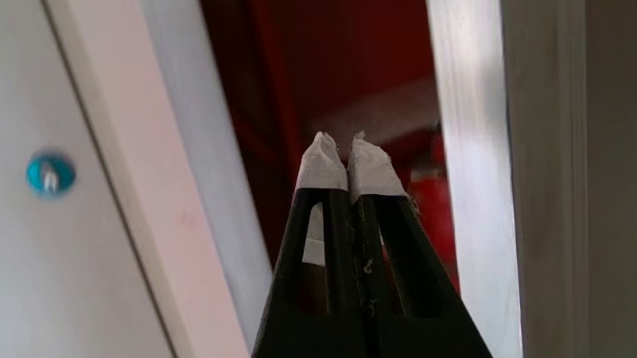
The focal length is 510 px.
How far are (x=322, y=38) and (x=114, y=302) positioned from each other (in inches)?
15.83

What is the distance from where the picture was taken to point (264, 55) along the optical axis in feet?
1.503

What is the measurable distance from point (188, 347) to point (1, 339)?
0.222 m

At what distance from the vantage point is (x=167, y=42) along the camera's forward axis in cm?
33.5

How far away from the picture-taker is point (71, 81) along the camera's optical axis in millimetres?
541

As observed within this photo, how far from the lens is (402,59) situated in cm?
54.9

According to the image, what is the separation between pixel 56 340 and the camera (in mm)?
617

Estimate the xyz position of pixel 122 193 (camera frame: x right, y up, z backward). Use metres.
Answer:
(-0.226, -0.017, -0.576)

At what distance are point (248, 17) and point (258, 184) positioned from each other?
0.525 ft

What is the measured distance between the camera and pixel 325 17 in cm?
51.9

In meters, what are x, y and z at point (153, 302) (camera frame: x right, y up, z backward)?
(-0.207, -0.153, -0.627)

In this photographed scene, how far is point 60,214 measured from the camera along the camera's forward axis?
576 millimetres

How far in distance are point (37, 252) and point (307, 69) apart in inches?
14.86

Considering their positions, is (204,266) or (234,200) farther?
(204,266)

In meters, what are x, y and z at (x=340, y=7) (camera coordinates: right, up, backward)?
(0.021, 0.174, -0.518)

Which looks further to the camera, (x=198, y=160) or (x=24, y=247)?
(x=24, y=247)

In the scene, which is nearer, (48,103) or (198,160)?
(198,160)

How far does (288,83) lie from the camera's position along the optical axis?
1.570 feet

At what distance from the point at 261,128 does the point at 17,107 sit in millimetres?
273

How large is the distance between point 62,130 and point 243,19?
0.835ft

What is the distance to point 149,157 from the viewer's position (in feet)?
1.797
